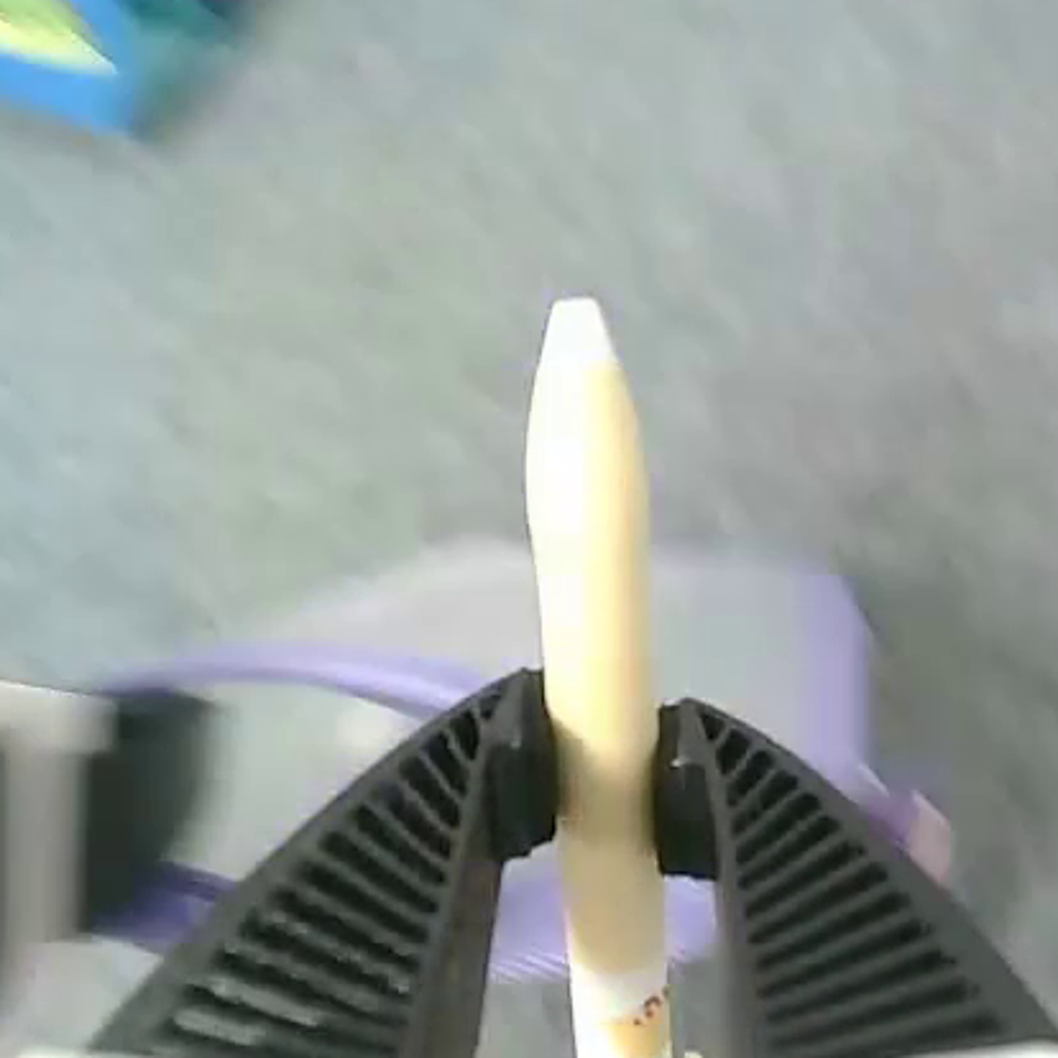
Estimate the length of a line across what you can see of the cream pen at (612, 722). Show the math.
Physical span ~ 1.1 cm
Edge pixels: (555, 725), (657, 720)
Span in pixels = sqrt((657 - 555)**2 + (725 - 720)**2) = 102 px
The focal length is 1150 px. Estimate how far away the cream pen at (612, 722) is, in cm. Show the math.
Distance from the camera = focal length * physical span / span in pixels = 1150 * 1.1 / 102 = 12.4 cm
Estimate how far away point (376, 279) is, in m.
0.470
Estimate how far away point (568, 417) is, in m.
0.116
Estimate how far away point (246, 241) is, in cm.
49.6
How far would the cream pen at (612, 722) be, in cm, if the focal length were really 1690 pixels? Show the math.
Distance from the camera = focal length * physical span / span in pixels = 1690 * 1.1 / 102 = 18.2 cm
